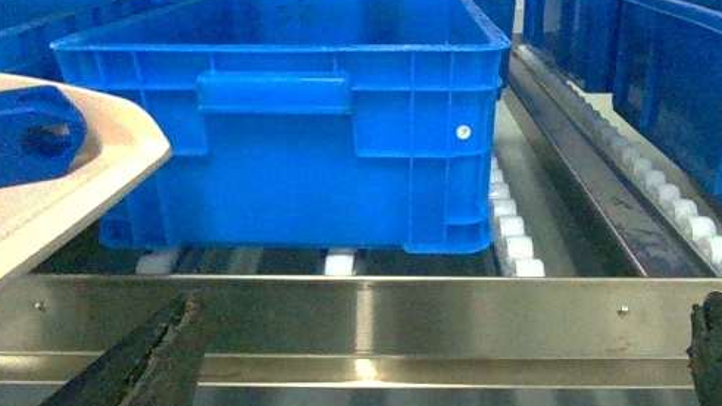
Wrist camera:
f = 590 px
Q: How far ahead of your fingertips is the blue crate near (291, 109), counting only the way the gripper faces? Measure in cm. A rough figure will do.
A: 29
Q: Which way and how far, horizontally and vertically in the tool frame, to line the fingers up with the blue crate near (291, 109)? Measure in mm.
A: 81 to the left, 85 down
